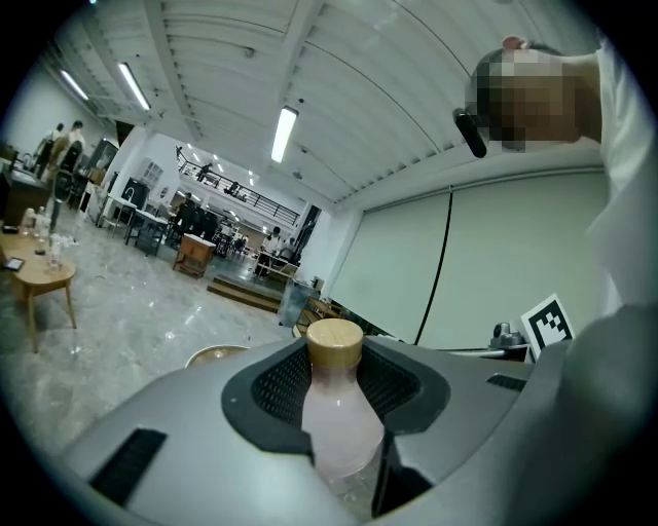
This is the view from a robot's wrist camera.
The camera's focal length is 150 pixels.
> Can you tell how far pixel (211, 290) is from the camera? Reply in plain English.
By my estimate, pixel (211, 290) is 235cm from the camera.
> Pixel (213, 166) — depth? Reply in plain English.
Measured from the camera, pixel (213, 166) is 370cm away.
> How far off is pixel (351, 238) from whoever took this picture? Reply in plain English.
By my estimate, pixel (351, 238) is 287cm from the camera.
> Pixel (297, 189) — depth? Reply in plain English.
Pixel (297, 189) is at a depth of 337cm.
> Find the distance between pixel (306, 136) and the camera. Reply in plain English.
The depth of pixel (306, 136) is 189cm.
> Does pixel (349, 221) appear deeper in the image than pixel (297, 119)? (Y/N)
Y.
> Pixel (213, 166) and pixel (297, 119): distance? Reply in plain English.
The distance separating pixel (213, 166) and pixel (297, 119) is roughly 396cm.
